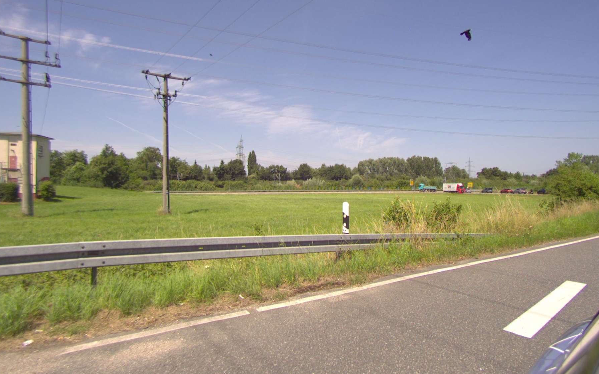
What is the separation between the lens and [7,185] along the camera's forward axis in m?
49.4

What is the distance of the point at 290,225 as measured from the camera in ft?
73.6

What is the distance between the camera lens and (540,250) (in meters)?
7.70

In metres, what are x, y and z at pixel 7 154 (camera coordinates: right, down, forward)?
(-47.55, -5.09, 52.88)

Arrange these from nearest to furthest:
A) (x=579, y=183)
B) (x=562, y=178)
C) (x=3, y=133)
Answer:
(x=579, y=183) < (x=562, y=178) < (x=3, y=133)

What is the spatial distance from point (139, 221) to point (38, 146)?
4210 centimetres

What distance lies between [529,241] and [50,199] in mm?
65259

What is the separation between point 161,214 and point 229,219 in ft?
33.1

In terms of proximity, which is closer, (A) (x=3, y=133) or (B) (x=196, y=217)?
(B) (x=196, y=217)

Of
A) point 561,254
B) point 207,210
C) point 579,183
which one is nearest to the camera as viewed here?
point 561,254

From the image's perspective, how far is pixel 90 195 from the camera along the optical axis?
7300 centimetres

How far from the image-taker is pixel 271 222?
80.5 ft

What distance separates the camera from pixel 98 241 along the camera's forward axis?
16.8m

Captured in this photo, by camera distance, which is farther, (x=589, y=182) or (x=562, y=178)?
(x=562, y=178)

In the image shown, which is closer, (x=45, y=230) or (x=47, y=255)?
(x=47, y=255)

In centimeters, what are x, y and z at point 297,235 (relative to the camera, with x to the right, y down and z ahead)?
(-15, 267, 1877)

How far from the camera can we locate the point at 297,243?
16767 millimetres

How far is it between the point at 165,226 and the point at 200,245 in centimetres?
690

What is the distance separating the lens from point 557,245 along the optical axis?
28.2ft

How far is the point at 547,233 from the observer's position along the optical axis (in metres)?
9.37

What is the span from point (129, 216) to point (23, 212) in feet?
30.3

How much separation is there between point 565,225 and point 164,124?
1262 inches

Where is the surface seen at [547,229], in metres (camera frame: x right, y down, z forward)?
(7.31, 1.19, 9.85)
